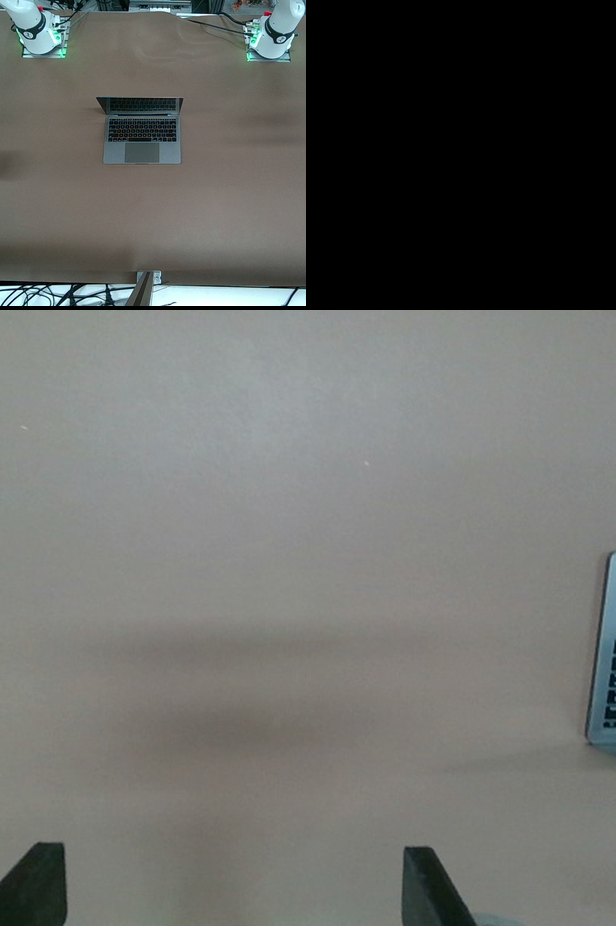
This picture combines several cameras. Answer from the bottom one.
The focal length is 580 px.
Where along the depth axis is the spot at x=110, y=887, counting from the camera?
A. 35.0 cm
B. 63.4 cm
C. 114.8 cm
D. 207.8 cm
B
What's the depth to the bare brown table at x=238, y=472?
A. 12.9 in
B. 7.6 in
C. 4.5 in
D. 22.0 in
D
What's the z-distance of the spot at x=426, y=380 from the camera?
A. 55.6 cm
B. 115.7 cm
A
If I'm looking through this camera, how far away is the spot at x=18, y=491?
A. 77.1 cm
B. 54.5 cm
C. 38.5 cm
B
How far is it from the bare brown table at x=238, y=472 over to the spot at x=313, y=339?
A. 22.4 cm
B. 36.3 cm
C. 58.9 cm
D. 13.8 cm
D
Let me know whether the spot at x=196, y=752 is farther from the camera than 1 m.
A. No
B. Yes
A
